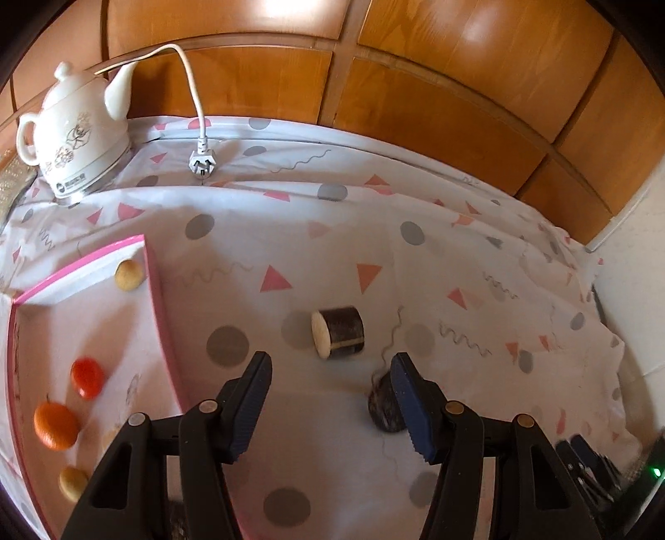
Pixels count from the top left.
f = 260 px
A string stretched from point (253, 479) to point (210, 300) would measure 134 mm.
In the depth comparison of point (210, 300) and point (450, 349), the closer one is point (210, 300).
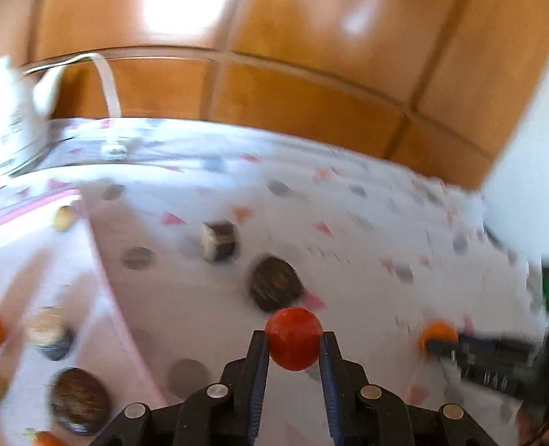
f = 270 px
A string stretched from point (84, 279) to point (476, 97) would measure 784 mm.
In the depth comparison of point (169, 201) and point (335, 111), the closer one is point (169, 201).
